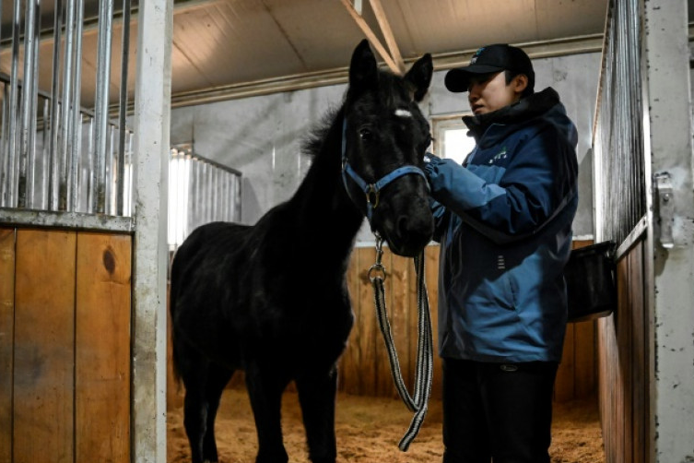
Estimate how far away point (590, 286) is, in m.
1.521
